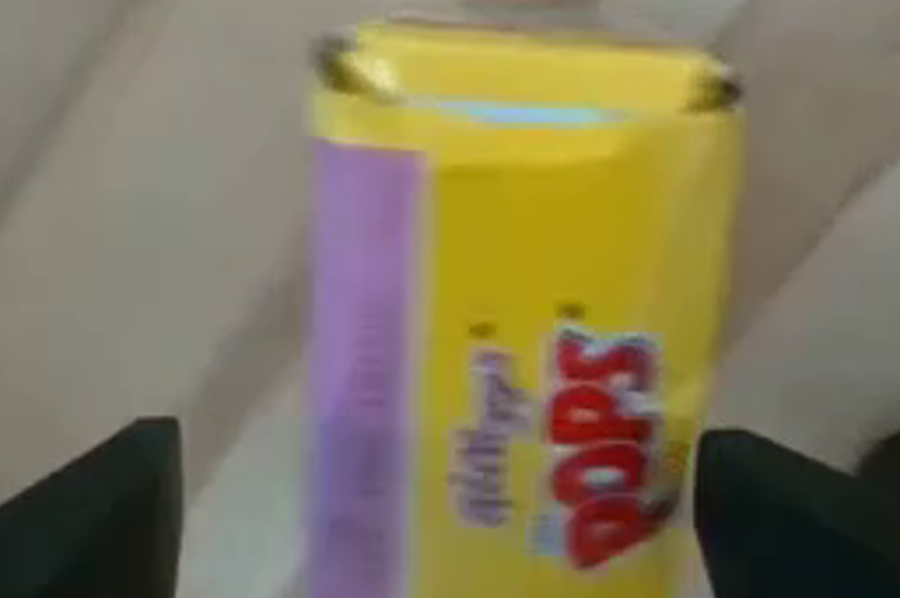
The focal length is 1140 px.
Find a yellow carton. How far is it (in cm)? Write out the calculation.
Location: (527, 152)
Edges: (314, 360), (705, 386)
Size in the image = √((705 - 314)² + (386 - 360)²) = 392 px
True size ≈ 3.8 cm
Depth = focal length · true size / size in the image = 1140 · 3.8 / 392 = 11.1 cm
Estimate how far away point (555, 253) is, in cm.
10.7
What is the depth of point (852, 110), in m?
0.219
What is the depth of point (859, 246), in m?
0.226
